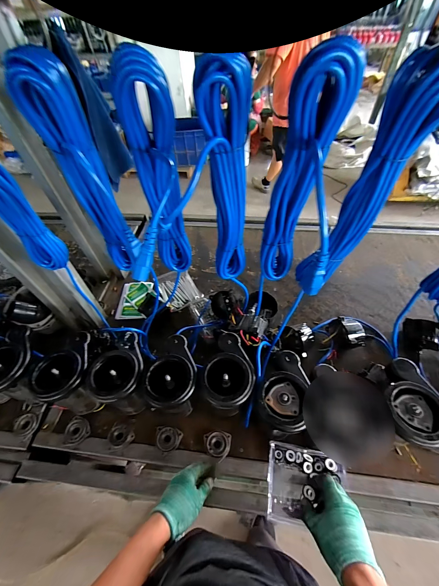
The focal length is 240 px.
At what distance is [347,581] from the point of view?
1.134ft

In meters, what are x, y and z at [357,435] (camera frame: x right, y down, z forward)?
(0.266, 0.276, 0.469)

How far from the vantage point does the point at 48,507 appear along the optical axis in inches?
43.65

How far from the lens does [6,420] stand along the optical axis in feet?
2.160

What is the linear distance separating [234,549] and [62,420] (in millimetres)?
535

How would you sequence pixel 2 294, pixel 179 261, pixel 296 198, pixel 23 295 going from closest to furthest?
pixel 296 198 → pixel 179 261 → pixel 23 295 → pixel 2 294

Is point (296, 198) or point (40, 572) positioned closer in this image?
point (296, 198)

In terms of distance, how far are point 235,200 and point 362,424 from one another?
18.72 inches

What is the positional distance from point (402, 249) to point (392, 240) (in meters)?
0.054

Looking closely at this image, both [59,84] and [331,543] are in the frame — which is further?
[331,543]

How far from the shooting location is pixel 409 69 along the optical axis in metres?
0.236

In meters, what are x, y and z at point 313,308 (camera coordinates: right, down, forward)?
(0.333, 0.054, 0.858)

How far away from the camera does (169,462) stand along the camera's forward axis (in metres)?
0.593

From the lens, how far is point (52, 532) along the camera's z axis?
108.1cm

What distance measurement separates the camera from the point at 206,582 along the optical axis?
0.312 m

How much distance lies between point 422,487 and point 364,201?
651mm

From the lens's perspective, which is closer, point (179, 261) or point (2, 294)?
point (179, 261)

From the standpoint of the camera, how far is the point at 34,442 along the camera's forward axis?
632 millimetres

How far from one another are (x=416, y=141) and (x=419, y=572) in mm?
1611

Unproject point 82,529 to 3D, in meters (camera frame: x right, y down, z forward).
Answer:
(-0.624, 1.076, 1.108)

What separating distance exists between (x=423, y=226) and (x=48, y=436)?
5.160 ft

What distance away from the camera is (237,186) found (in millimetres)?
344

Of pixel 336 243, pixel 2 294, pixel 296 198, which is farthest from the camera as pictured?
pixel 2 294
